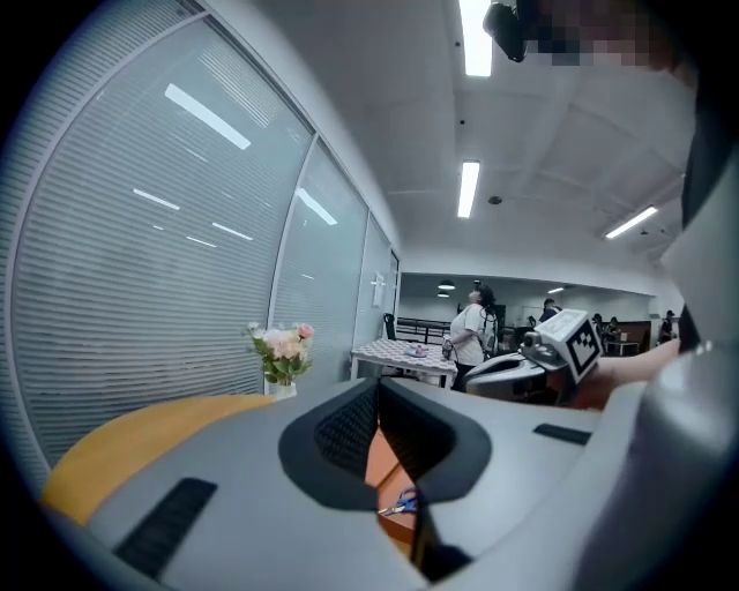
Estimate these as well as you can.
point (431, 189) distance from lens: 2.94 metres
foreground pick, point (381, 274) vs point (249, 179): point (249, 179)
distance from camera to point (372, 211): 2.08 metres
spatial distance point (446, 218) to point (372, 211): 2.44 metres
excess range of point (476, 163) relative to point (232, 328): 0.80 metres
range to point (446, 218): 3.66 metres
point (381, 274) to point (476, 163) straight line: 1.90 metres
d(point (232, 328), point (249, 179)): 0.71 metres
